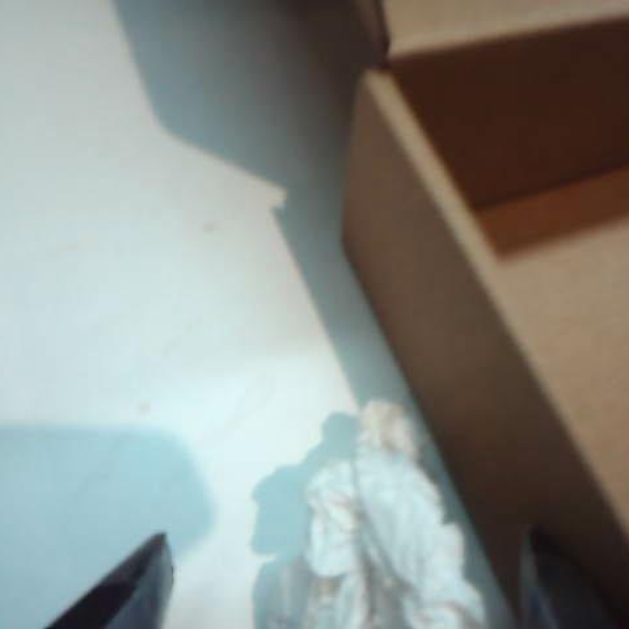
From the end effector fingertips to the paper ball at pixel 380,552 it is 8 millimetres.
